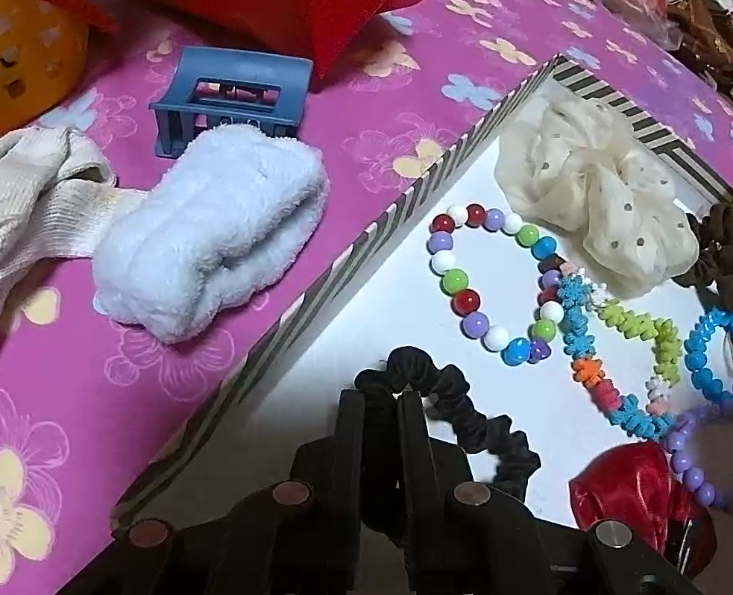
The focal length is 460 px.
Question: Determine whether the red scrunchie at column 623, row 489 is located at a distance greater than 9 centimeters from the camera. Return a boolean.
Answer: True

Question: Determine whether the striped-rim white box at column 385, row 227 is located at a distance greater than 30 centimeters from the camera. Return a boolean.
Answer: False

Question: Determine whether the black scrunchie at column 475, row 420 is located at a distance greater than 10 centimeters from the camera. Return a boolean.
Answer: True

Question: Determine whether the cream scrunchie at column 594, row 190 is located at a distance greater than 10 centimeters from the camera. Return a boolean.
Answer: True

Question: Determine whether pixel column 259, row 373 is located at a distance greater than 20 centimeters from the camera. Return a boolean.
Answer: False

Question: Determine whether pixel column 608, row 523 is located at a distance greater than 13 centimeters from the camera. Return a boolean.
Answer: False

